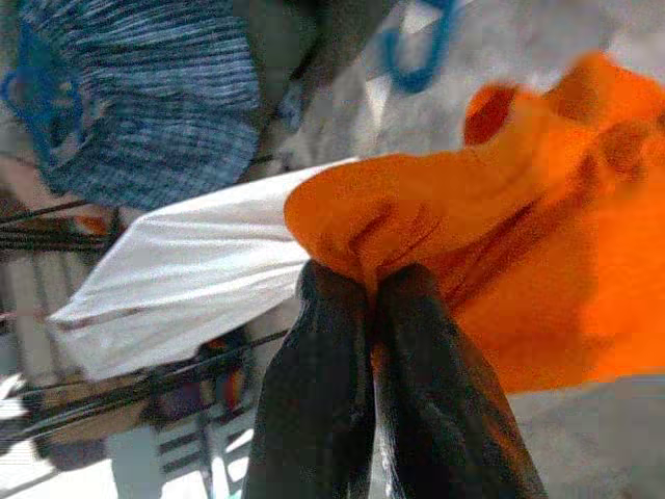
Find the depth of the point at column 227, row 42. ~80.3 cm
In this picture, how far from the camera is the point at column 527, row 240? ~10.8 cm
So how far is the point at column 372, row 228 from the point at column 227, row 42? ~85.5 cm
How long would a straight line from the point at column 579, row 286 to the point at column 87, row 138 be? ~85.5 cm
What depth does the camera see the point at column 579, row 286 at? ~10.8 cm
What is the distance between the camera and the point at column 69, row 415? ~110.6 cm
